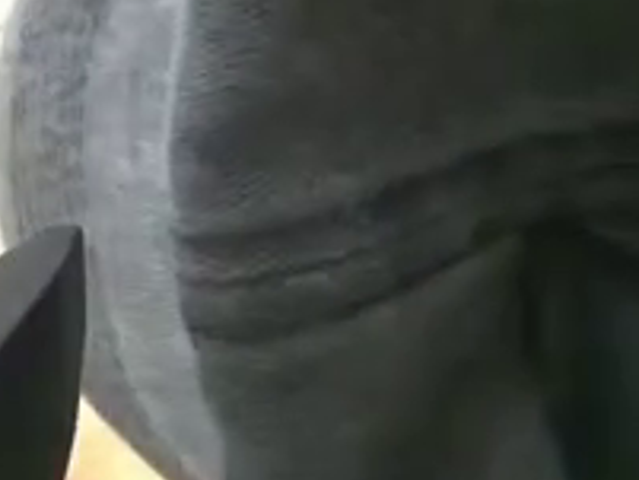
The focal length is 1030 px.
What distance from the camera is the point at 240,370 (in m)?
0.094

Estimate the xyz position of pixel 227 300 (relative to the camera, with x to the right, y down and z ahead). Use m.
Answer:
(-0.008, 0.005, 0.091)

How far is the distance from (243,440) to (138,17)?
50mm

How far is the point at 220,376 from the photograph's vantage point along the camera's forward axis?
0.094 meters

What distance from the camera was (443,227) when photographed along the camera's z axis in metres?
0.092

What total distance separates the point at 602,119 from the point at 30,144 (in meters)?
0.080

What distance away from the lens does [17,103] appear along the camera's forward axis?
0.140 meters

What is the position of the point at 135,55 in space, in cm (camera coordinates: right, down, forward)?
(-2.2, -2.2, 11.8)

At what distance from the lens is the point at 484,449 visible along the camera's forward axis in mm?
103

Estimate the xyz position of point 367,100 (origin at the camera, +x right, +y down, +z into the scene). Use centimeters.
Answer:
(0.4, -1.2, 8.6)

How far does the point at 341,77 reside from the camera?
0.279 feet

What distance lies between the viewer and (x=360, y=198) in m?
0.089

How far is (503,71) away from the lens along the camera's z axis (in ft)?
0.289

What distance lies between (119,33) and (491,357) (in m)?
0.057

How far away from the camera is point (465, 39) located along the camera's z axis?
0.283 feet

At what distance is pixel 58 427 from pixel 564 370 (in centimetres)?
4.6

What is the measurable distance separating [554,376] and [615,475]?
1.2cm

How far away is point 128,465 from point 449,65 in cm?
16.5
